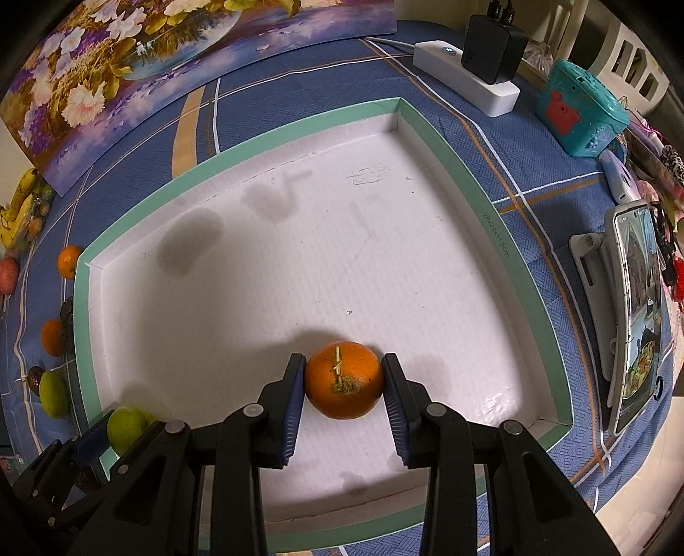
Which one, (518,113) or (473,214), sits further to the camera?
(518,113)

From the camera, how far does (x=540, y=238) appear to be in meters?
0.137

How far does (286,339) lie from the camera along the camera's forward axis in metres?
0.136

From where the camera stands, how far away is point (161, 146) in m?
0.188

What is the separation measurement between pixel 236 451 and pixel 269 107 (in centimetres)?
24.4

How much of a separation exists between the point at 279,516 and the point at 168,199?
0.219 meters

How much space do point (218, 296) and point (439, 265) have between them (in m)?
0.129

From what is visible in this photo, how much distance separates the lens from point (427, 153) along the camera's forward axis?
5.76 inches

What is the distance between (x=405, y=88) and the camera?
18.2cm

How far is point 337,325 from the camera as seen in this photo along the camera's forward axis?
136 mm

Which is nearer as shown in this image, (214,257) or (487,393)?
(487,393)

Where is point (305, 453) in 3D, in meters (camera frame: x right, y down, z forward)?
(-0.019, 0.084, 0.120)

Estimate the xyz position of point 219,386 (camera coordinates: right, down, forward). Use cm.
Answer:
(-6.9, 5.3, 13.2)

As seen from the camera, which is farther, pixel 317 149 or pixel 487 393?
pixel 317 149

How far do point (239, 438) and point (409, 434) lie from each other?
5.0cm

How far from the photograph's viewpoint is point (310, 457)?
12.0cm

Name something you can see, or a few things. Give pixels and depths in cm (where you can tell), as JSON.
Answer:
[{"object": "tray floor", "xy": [324, 264], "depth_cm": 14.4}, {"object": "power strip", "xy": [466, 81]}, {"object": "orange", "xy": [344, 385], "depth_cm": 9.9}]

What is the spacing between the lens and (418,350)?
12.9cm
